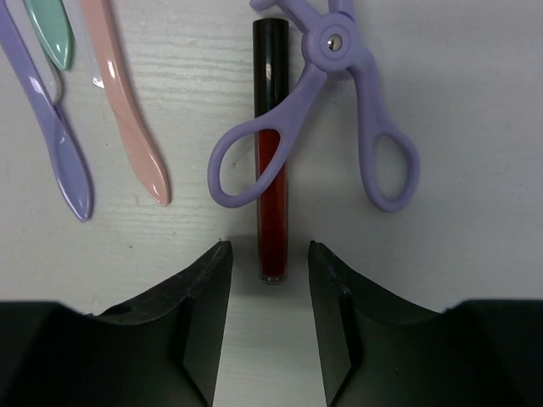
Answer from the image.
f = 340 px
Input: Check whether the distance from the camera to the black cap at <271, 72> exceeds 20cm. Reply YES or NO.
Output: NO
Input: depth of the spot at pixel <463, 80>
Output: Roughly 12.3cm.
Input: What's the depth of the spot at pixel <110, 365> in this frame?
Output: I'd say 4.7cm.
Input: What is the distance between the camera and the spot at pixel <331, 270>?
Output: Looks like 10.4cm.
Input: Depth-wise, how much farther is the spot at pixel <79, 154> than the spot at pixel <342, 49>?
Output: 3.1cm, approximately.
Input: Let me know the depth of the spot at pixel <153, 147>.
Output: That's 13.6cm.
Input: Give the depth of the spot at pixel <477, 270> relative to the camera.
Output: Around 14.3cm.
